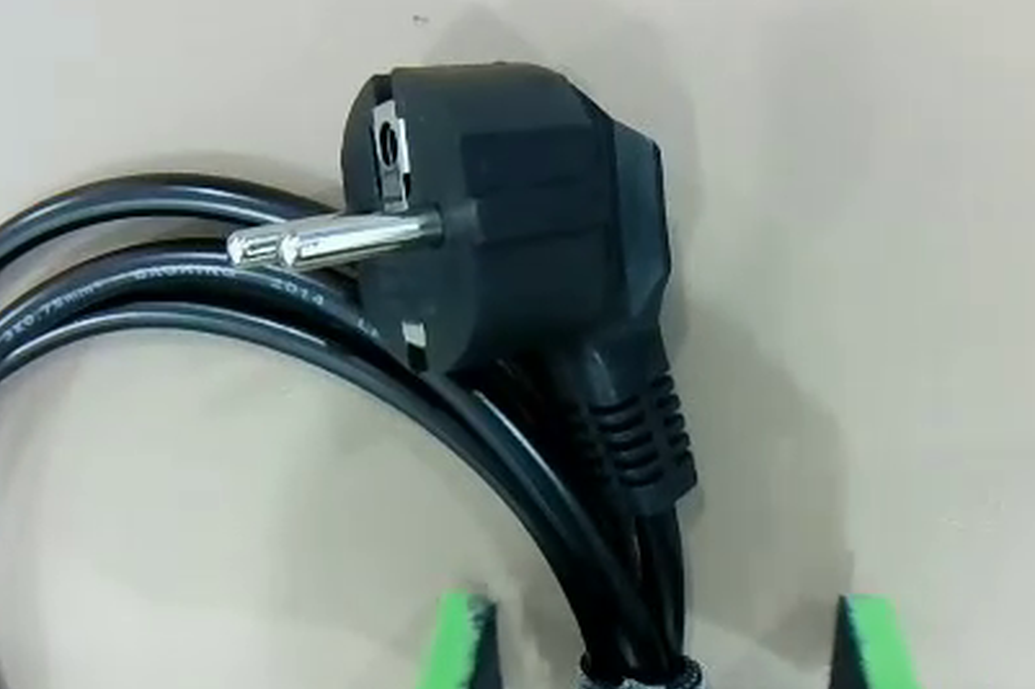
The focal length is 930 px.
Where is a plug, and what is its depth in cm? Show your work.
Location: (504, 225)
Endpoints: (457, 370), (614, 122)
Apparent size = sqrt((614 - 457)^2 + (370 - 122)^2) = 294 px
Actual size: about 3.5 cm
Distance from the camera = focal length * actual size / apparent size = 930 * 3.5 / 294 = 11.1 cm
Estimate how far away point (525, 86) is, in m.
0.104
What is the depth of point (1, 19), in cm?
11.9
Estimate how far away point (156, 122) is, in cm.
12.6
